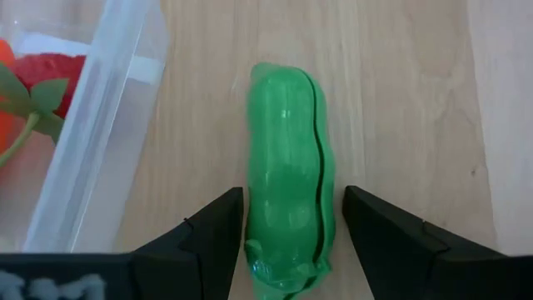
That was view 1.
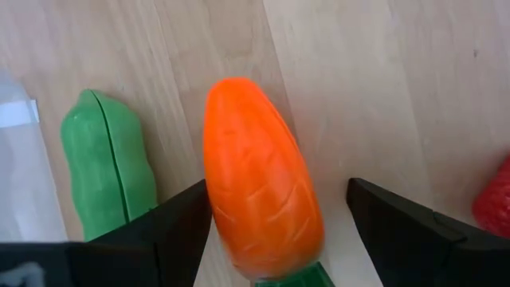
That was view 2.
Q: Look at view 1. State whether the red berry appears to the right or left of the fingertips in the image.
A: left
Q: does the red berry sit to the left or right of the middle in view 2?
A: right
